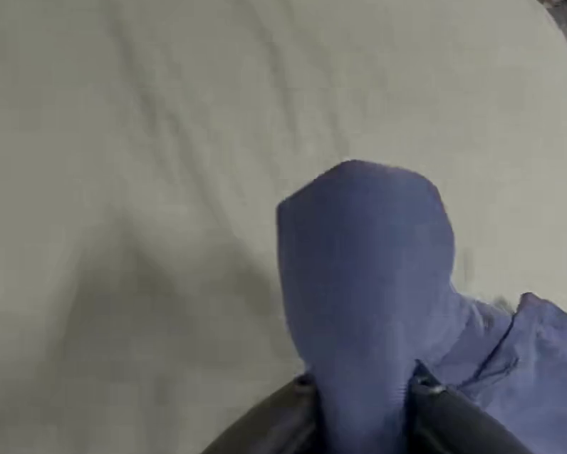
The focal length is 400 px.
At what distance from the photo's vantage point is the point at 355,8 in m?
0.377

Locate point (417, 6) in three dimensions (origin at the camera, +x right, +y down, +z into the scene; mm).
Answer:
(165, -284, 448)

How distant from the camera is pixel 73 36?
0.224m

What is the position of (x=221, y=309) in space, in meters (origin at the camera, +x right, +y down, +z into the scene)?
(-0.034, 0.045, 0.221)

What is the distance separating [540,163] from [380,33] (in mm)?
279

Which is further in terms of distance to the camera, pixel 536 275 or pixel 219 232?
pixel 536 275

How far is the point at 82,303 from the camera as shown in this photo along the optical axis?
0.190 meters

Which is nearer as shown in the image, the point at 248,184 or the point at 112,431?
the point at 112,431

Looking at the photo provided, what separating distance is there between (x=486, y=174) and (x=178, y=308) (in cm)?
33.1

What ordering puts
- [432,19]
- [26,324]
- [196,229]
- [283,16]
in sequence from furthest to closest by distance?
[432,19] > [283,16] > [196,229] > [26,324]

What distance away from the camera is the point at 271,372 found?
22.2cm

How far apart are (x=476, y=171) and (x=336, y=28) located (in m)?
0.201

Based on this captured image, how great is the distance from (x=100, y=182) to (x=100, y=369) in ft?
0.317

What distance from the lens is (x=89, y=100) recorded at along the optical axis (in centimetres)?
22.0

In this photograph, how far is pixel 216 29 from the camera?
280mm

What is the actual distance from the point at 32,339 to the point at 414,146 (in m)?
0.317

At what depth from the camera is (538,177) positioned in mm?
438

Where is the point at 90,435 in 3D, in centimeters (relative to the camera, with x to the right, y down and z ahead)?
(-9.7, 10.1, 17.1)

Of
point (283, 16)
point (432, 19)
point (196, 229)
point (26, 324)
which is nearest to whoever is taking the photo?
point (26, 324)

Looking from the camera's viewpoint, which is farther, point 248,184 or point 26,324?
point 248,184

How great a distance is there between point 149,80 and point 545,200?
453 mm

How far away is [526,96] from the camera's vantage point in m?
0.514

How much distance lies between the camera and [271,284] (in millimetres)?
240
